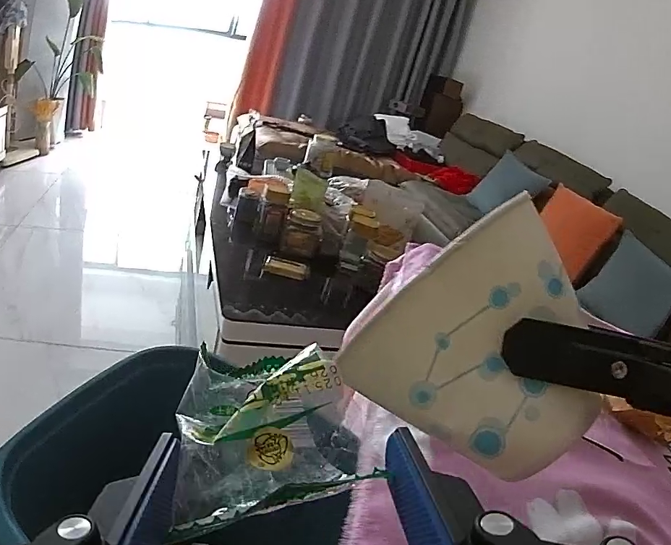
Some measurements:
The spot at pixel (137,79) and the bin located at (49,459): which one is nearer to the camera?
bin located at (49,459)
